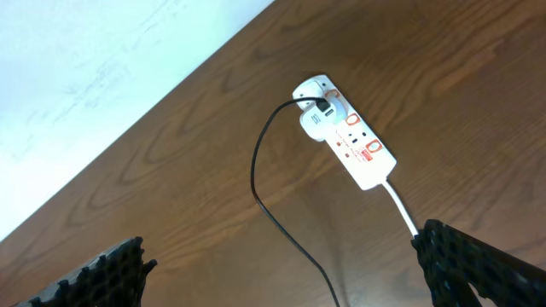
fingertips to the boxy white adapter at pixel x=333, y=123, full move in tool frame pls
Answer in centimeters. Right: 9 cm / down: 6 cm / forward: 32 cm.
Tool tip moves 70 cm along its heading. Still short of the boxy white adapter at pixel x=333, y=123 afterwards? No.
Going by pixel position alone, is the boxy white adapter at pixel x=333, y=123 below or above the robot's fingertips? Above.
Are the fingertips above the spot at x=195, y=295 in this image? Yes.
